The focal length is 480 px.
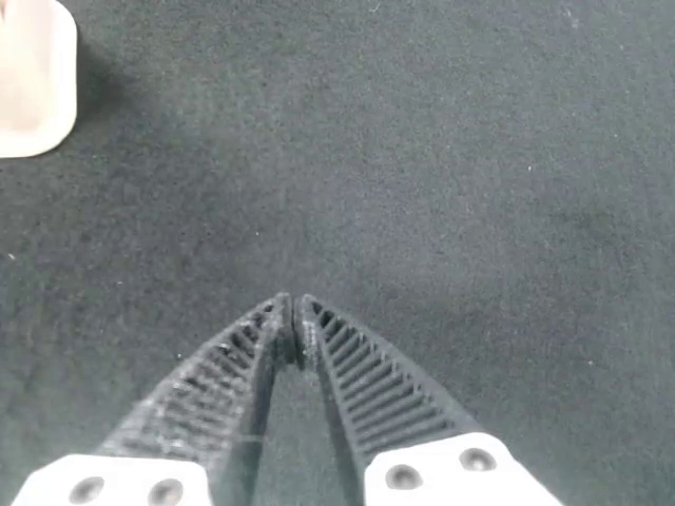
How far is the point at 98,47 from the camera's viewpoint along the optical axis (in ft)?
0.662

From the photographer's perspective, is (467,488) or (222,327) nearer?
(467,488)

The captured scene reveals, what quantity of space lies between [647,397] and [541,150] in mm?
110

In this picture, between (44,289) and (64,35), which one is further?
(64,35)

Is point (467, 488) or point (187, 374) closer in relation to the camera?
point (467, 488)

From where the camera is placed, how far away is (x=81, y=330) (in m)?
0.169

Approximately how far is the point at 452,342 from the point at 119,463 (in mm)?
135

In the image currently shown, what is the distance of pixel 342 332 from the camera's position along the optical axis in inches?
4.59

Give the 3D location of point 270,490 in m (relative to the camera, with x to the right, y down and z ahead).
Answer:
(-0.020, 0.082, 0.162)

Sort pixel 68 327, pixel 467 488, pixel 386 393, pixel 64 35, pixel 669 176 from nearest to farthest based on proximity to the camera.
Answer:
1. pixel 467 488
2. pixel 386 393
3. pixel 68 327
4. pixel 64 35
5. pixel 669 176

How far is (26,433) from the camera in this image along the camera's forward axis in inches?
6.21

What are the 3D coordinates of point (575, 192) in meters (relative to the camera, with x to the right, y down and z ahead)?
(0.107, -0.024, 0.211)

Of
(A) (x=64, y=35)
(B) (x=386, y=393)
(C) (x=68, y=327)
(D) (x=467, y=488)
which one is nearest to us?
(D) (x=467, y=488)

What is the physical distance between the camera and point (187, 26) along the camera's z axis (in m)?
0.210

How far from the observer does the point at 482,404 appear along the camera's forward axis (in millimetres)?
179

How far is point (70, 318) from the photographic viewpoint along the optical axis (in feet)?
0.558

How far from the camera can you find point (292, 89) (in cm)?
20.8

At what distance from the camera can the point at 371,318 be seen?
183mm

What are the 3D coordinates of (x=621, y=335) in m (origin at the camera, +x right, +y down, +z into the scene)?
(0.117, 0.036, 0.194)

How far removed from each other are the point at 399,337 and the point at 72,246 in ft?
0.415

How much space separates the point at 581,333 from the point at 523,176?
2.74 inches

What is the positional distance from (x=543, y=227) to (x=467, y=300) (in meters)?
0.049

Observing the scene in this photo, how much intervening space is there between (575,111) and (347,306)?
143mm
